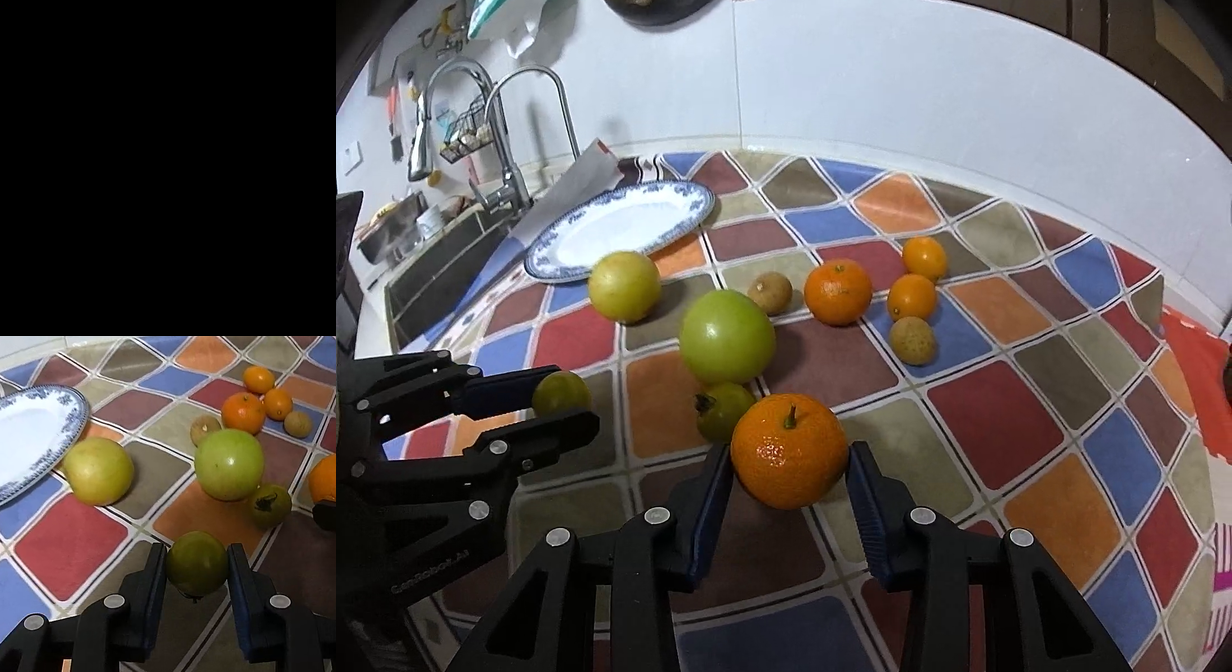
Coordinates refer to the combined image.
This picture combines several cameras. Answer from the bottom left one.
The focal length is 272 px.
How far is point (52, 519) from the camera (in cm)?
18.3
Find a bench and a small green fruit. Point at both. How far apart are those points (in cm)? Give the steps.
Bench: pixel (58, 549), depth ≈ 16.6 cm
Small green fruit: pixel (196, 561), depth ≈ 10.2 cm
Difference across the image ≈ 9.6 cm
Depth difference = 16.6 - 10.2 = 6.4 cm
Distance = √(difference across the image² + depth difference²) = √(9.6² + 6.4²) = 11.5 cm
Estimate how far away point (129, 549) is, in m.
0.17
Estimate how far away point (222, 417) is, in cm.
24.1
